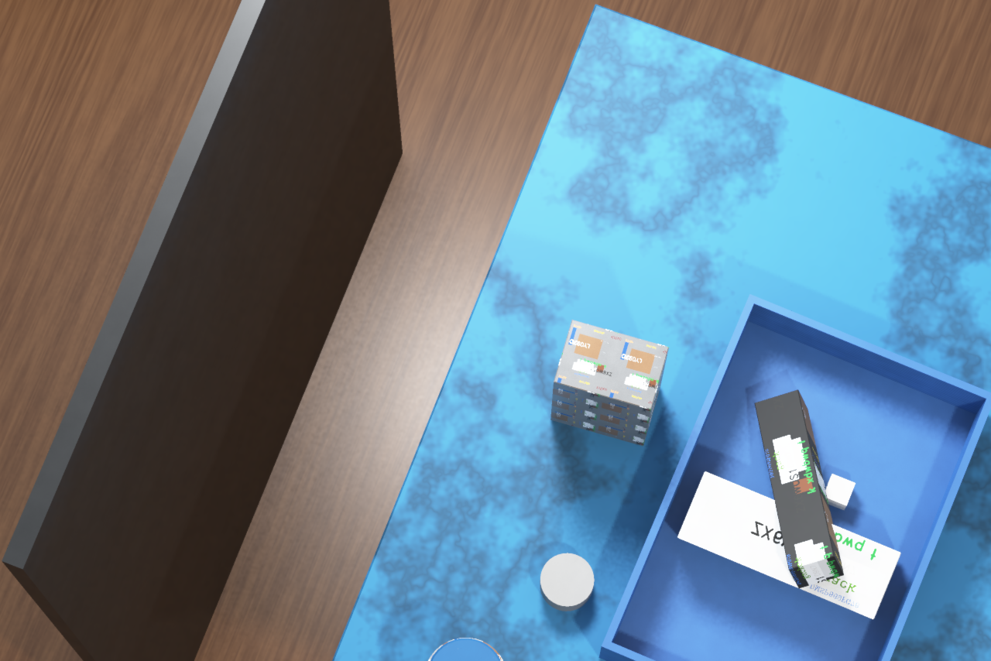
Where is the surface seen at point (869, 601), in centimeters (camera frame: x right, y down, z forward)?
(36.0, 26.1, 322.2)

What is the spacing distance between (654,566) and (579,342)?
26.2cm

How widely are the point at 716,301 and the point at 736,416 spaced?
12.1 cm

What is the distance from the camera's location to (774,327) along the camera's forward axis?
334.6 centimetres

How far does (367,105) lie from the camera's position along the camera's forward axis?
385.1 cm

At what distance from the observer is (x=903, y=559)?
3.305 m

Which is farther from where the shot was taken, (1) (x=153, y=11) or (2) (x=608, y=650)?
(1) (x=153, y=11)

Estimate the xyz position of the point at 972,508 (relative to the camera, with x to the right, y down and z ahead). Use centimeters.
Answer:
(47.4, 17.7, 332.0)

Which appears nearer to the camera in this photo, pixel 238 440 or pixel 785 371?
pixel 785 371

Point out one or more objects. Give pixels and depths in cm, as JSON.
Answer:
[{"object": "box", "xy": [608, 382], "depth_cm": 317.8}]

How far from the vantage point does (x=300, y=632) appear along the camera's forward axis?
4140mm

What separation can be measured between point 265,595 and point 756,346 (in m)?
1.014

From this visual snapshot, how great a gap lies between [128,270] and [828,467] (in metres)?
0.772

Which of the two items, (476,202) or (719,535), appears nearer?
(719,535)

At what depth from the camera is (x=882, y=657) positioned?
3.209m

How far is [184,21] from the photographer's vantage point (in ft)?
14.213

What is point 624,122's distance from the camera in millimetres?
3417

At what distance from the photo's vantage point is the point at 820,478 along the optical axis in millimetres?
3252
